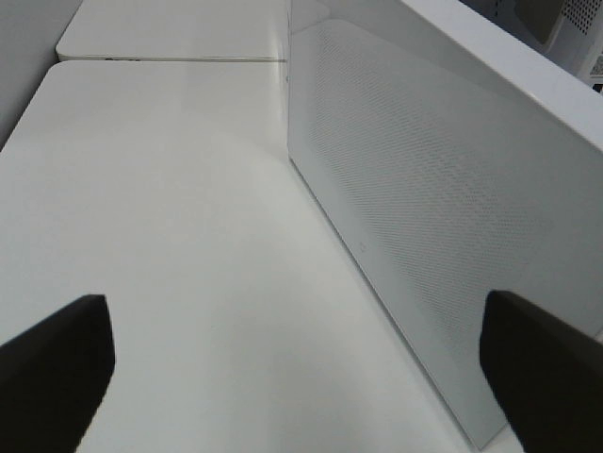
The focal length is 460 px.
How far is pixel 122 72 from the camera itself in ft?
2.18

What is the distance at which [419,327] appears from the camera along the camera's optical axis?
0.36 meters

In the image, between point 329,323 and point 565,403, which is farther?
point 329,323

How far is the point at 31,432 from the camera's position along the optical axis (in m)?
0.09

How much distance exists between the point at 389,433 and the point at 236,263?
0.20 metres

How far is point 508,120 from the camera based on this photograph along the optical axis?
0.714ft

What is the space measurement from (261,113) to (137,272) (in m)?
0.27

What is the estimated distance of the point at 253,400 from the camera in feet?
1.16

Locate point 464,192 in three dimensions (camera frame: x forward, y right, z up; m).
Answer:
(0.262, 0.093, 0.008)

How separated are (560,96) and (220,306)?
1.008ft

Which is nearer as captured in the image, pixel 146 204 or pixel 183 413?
pixel 183 413

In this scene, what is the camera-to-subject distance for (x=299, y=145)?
49.7cm

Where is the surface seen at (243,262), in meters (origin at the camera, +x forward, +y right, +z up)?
(0.442, -0.053, -0.054)

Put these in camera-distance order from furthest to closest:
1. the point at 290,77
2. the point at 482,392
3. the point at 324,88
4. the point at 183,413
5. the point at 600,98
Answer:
the point at 290,77, the point at 324,88, the point at 183,413, the point at 482,392, the point at 600,98

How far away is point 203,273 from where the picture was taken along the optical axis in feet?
1.42

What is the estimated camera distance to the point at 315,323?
1.310 ft

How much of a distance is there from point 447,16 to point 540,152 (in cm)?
9.5

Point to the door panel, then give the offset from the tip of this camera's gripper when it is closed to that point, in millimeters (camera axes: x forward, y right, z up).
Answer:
[452, 207], offset (155, 90, 31)
